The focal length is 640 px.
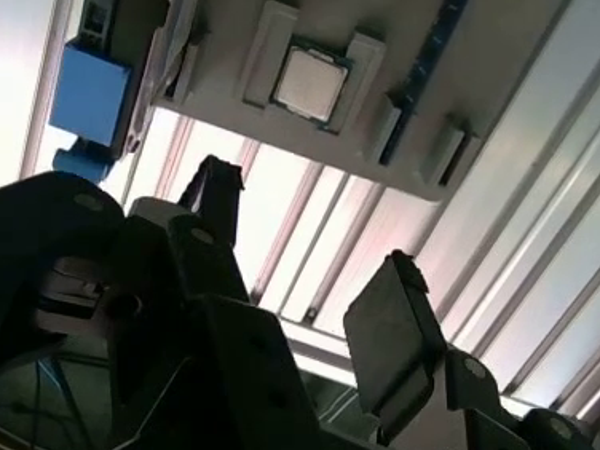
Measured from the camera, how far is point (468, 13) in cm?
33.6

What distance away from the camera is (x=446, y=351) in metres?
0.123

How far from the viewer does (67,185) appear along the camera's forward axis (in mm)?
105

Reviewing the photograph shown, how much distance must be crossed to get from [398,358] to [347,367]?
33.0 centimetres

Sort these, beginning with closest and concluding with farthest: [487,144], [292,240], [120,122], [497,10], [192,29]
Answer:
[120,122]
[192,29]
[497,10]
[487,144]
[292,240]

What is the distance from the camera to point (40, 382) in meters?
1.455

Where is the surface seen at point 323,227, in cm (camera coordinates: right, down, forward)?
(1.4, 0.2, 39.8)

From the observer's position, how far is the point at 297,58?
0.338 meters

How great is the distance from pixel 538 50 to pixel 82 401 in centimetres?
142.0

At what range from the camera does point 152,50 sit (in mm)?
198

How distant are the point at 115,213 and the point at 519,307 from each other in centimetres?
37.2

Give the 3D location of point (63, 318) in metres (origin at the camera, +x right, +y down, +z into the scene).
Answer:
(-0.037, 0.015, 0.096)

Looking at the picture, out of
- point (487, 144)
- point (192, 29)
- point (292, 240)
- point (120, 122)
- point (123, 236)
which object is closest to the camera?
point (123, 236)

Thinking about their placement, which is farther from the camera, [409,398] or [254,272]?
[254,272]

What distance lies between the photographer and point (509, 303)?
0.428 m

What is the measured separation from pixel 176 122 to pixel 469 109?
164mm

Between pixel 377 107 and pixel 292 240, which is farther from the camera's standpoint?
pixel 292 240

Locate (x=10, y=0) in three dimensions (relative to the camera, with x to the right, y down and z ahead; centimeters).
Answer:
(-15.3, -11.8, 33.5)

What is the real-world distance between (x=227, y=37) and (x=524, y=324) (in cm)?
27.0

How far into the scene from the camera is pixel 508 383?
0.460 m

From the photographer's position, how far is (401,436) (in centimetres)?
11.5

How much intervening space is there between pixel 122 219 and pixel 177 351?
1.05 inches

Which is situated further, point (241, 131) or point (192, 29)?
point (241, 131)
